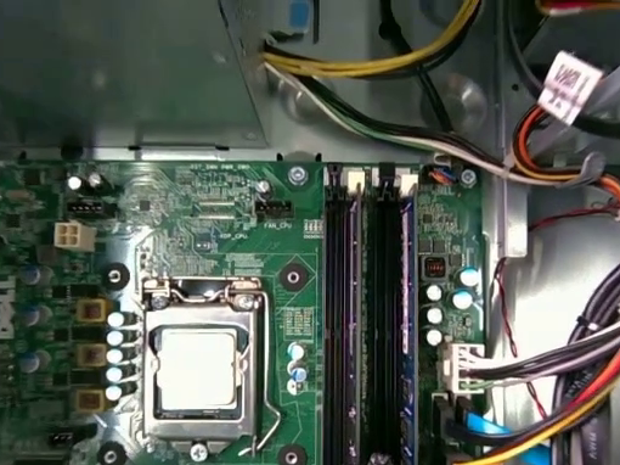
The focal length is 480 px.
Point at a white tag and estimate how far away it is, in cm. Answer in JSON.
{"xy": [568, 83], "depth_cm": 13.5}
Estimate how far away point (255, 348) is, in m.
0.20
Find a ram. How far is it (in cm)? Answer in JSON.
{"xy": [409, 330], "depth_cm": 18.1}
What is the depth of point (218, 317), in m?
0.20
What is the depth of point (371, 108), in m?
0.22
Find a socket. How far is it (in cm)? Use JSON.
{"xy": [198, 367], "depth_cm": 19.6}
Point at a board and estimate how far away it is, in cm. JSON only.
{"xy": [190, 219], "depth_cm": 20.4}
